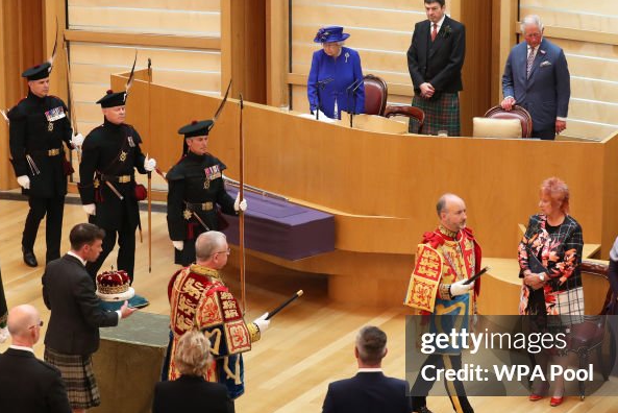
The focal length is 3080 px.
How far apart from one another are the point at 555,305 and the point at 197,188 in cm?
360

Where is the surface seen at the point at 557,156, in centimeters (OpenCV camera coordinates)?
(169, -34, 2102)

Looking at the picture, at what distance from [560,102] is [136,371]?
6384 millimetres

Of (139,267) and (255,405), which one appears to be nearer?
(255,405)

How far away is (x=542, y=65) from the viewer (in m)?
23.1

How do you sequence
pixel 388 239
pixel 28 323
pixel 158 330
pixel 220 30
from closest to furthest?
pixel 28 323
pixel 158 330
pixel 388 239
pixel 220 30

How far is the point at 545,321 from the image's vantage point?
18.3m

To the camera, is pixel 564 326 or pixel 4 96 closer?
pixel 564 326

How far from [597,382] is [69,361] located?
4312 millimetres

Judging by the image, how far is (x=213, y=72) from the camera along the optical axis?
27.8 meters

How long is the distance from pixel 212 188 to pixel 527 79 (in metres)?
3.31

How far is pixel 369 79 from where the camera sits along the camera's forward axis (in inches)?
952

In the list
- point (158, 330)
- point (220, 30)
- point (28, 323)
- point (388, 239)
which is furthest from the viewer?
point (220, 30)

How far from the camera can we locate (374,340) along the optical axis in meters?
13.2

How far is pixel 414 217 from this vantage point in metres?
22.0

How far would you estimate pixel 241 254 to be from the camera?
22.9 meters

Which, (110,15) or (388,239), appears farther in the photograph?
(110,15)

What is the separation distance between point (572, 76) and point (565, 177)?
134 inches

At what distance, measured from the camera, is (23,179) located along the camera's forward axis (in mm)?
23638

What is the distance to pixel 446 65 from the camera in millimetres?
24015

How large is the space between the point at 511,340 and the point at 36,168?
5.26 m

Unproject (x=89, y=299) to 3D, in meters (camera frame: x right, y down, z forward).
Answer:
(-1.16, 0.49, 16.24)

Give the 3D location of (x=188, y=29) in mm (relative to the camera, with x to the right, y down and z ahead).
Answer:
(-1093, -1596, 27890)
